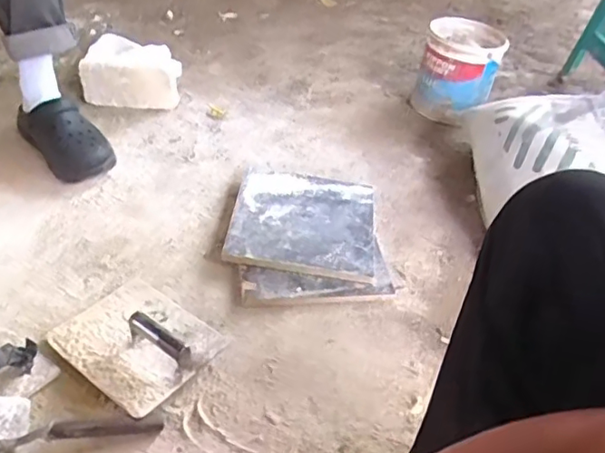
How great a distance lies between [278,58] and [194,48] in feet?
0.684

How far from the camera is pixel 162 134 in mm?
1167

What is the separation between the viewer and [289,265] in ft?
3.017

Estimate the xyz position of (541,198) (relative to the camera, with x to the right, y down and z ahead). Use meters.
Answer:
(0.199, -0.023, 0.477)

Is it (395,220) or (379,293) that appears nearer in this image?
(379,293)

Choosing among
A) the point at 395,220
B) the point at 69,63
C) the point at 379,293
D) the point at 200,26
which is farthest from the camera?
the point at 200,26

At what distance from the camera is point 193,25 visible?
1.510m

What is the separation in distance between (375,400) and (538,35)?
1487mm

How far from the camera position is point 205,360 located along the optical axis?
2.568 feet

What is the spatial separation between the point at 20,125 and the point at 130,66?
23.3cm

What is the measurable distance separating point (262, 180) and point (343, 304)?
0.285 m

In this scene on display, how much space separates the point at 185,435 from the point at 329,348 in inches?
9.23

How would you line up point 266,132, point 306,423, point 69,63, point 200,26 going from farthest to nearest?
point 200,26
point 69,63
point 266,132
point 306,423

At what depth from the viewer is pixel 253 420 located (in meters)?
0.756

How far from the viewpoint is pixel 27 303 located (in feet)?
2.773

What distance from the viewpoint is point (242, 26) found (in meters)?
1.540

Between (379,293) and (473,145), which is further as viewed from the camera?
(473,145)

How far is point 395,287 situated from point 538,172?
0.306 meters

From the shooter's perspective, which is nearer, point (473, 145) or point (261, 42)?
point (473, 145)

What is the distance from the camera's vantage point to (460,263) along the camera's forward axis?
100.5cm

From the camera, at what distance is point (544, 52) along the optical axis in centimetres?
176.5

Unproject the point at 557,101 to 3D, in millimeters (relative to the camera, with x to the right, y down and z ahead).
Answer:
(474, -233, 1069)

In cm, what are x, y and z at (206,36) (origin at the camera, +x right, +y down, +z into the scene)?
(-24.3, -48.1, 146.2)
